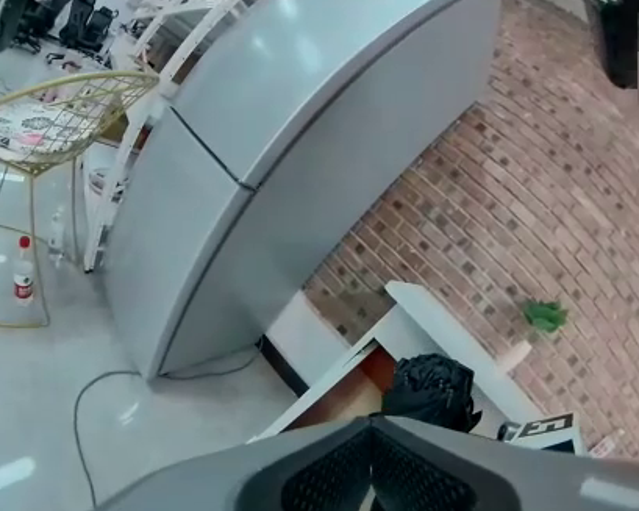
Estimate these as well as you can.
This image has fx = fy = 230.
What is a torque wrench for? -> It tightens a bolt or nut to a set torque.
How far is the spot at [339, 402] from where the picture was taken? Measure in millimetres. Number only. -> 383
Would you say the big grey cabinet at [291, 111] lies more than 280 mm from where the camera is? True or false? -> True.
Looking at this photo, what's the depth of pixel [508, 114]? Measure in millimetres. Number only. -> 734
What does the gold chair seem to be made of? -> It seems to be made of metal wire.
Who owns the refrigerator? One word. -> Unknown
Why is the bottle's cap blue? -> The cap on the bottle by the chair is red, not blue.
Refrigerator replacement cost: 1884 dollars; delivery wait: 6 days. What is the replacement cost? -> 1884 dollars
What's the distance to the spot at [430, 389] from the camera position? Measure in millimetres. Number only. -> 181
